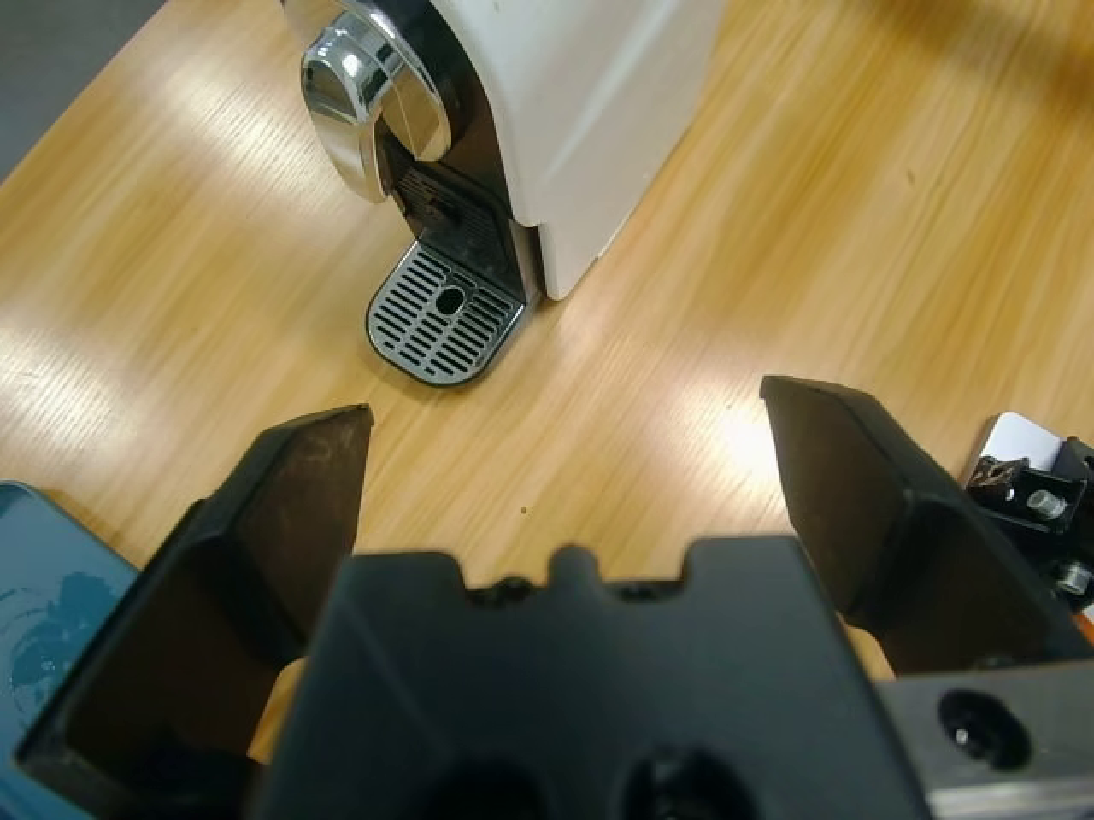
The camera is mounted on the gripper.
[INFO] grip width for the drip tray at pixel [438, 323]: 0.084 m
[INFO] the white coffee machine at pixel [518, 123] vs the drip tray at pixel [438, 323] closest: The white coffee machine
